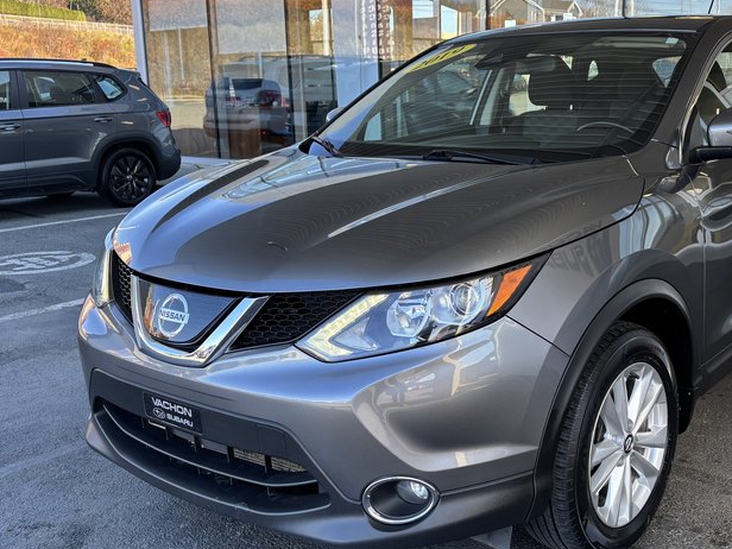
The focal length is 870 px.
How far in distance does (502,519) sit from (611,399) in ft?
1.68

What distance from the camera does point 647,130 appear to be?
2.87 meters

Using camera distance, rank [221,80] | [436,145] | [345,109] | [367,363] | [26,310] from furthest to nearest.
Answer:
1. [221,80]
2. [26,310]
3. [345,109]
4. [436,145]
5. [367,363]

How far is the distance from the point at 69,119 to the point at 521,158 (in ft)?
25.7

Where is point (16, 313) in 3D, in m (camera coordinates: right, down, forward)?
(-2.26, 0.25, 5.80)

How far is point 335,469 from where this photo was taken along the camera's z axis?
2.15 metres

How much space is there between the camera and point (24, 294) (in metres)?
6.28

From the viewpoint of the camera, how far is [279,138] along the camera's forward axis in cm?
1378

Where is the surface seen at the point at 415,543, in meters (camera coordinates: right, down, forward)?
(0.13, 0.68, 2.20)

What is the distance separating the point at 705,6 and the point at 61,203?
7.72 m

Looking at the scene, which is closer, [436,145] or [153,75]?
[436,145]

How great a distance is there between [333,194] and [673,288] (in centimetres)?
110

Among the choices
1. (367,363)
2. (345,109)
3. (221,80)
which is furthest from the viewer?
(221,80)

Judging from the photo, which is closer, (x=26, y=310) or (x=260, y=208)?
(x=260, y=208)

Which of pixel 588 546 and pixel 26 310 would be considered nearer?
pixel 588 546

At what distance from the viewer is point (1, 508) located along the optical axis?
321cm

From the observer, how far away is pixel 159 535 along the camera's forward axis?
9.66 feet

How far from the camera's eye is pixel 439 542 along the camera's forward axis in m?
2.20

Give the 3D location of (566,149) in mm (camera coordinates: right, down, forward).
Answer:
(675, -423, 2908)

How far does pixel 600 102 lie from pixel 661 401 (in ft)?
3.60

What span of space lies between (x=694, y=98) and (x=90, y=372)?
219cm

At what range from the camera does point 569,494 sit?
7.73 feet

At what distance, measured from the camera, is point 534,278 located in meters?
2.23
